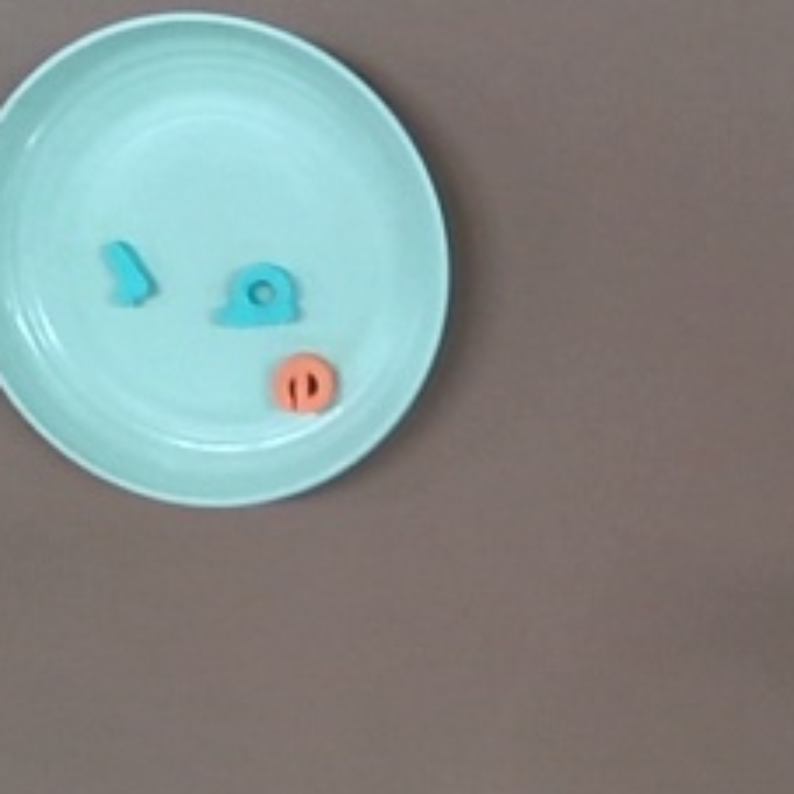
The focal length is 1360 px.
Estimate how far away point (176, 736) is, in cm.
61.7
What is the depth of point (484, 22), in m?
0.534
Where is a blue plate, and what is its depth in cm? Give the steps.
Location: (201, 211)
Endpoints: (202, 15), (202, 505)
Size in pixels = 505 − 15 = 490 px
Actual size ≈ 19.9 cm
Distance from the camera = focal length × actual size / size in pixels = 1360 × 19.9 / 490 = 55.2 cm
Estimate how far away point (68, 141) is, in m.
0.549
